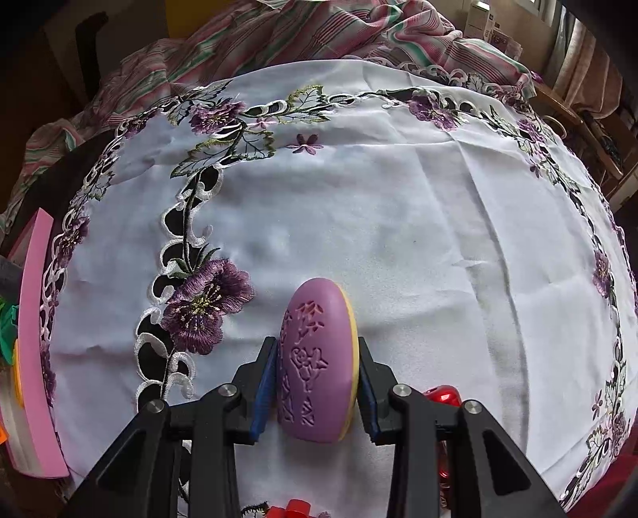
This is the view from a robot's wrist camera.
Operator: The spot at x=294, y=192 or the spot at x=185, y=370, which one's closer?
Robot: the spot at x=185, y=370
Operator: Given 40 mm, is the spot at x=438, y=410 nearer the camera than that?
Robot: no
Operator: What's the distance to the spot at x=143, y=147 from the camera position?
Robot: 200 mm
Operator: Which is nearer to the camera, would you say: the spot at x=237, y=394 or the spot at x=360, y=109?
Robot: the spot at x=237, y=394
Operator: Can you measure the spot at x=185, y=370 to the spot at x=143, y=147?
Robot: 249 mm
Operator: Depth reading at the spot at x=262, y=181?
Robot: 166 mm
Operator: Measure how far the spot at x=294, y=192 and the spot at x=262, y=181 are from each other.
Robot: 27 mm
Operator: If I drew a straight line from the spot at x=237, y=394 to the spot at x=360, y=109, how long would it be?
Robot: 251 mm
